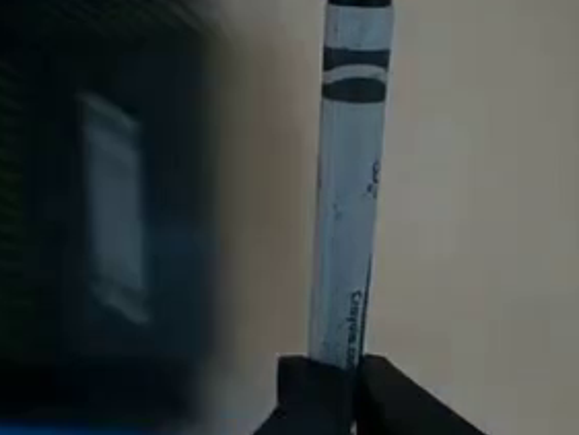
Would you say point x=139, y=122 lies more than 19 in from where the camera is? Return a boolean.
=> False
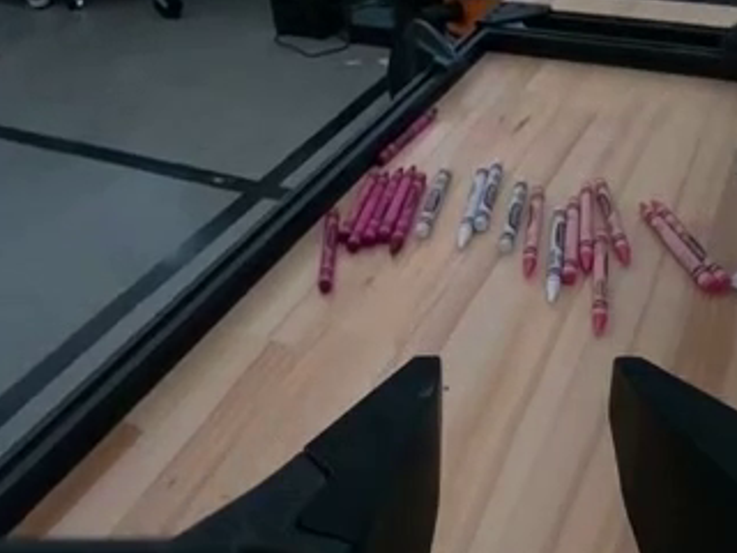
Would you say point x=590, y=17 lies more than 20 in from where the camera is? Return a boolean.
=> True
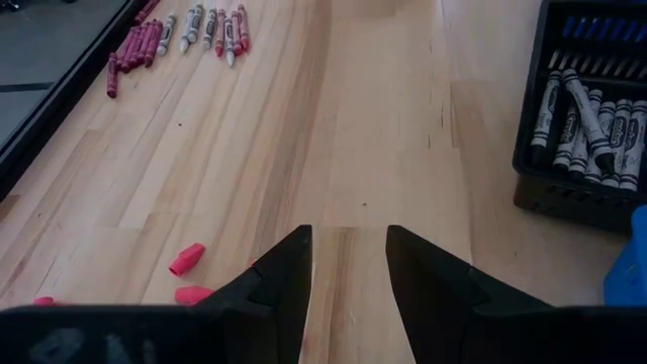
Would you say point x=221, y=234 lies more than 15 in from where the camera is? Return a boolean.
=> False
